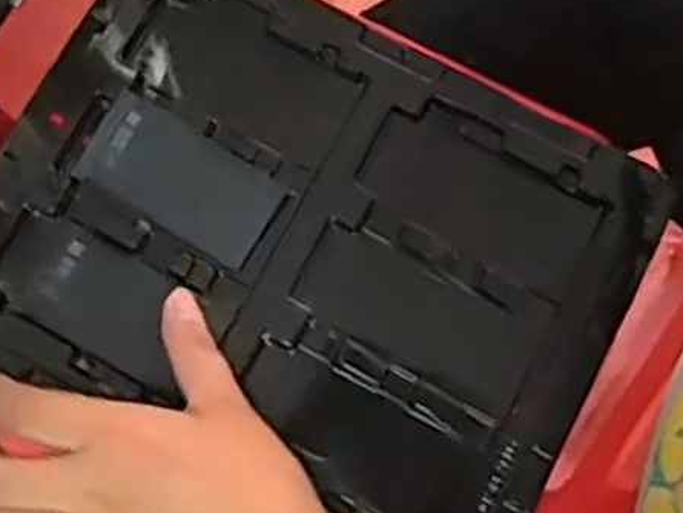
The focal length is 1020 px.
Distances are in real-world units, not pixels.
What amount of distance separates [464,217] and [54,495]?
0.680ft

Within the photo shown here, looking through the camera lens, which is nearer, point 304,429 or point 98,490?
point 98,490

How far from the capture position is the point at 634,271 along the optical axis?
454mm

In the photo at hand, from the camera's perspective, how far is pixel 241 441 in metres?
0.39

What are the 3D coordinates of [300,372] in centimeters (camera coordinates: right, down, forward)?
(-1.8, 4.9, 44.0)

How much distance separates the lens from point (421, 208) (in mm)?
457

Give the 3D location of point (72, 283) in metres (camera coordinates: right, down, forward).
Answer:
(-0.117, 0.012, 0.440)

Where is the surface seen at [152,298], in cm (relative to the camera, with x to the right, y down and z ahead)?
(-8.2, 1.8, 44.2)

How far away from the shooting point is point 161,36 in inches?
18.32

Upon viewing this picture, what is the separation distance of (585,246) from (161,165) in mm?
190

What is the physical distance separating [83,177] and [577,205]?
22.0cm

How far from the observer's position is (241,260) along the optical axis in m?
0.45

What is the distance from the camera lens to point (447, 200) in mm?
457

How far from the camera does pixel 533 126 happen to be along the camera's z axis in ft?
1.52

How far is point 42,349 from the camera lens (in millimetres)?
436

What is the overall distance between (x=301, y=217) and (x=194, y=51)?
9.3cm

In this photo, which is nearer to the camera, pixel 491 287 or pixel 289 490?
pixel 289 490

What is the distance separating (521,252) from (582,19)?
0.995ft

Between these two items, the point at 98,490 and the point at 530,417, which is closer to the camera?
the point at 98,490

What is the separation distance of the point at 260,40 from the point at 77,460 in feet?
0.67

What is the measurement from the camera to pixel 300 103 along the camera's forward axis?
459mm
